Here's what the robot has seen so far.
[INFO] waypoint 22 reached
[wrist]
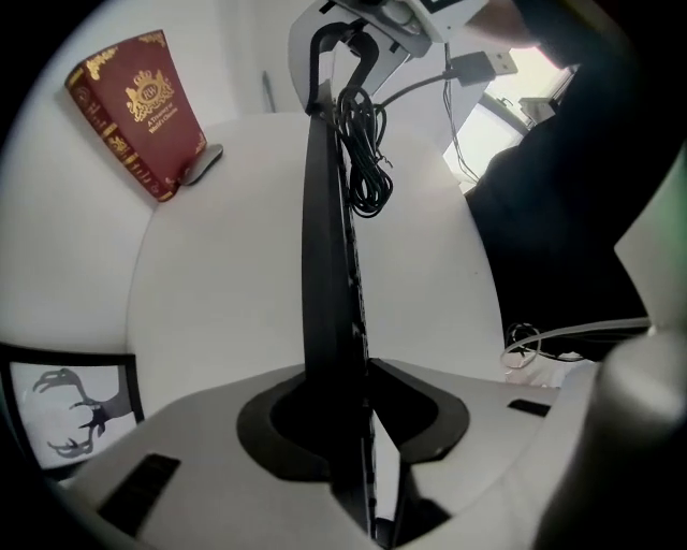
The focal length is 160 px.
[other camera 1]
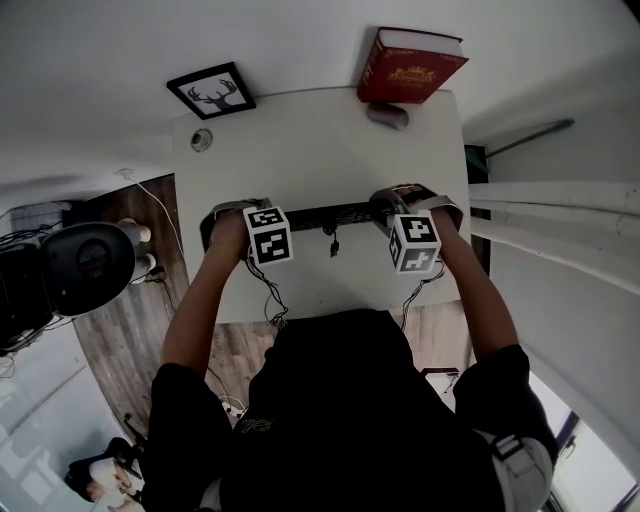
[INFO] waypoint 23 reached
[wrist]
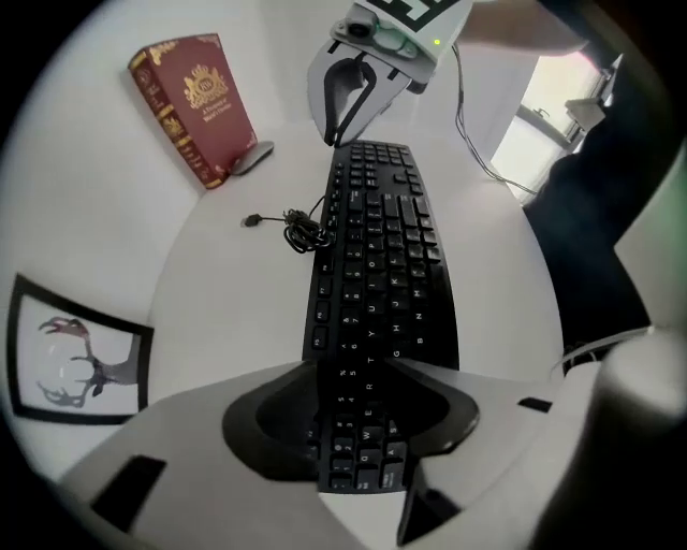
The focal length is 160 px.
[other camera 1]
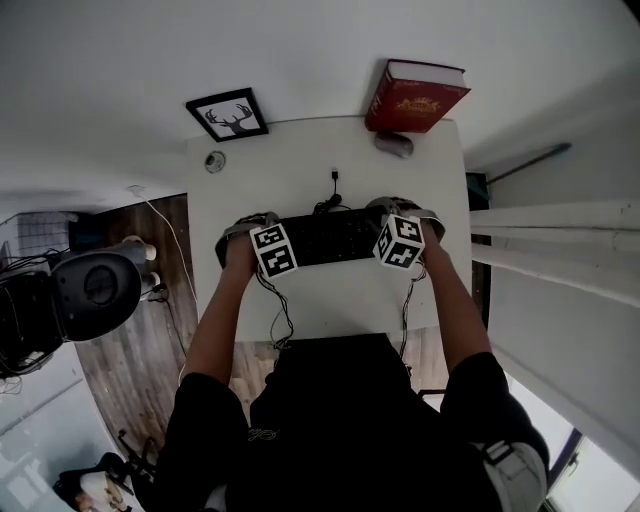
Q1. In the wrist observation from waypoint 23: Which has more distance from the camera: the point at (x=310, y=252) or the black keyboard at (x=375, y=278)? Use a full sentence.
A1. Ranking the black keyboard at (x=375, y=278) and the point at (x=310, y=252) by depth, the farther comes out as the point at (x=310, y=252).

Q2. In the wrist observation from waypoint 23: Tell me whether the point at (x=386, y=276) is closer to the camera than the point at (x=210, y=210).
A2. Yes.

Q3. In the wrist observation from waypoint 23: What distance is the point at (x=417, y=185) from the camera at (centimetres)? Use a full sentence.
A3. The distance between the lens and the point at (x=417, y=185) is 18.3 centimeters.

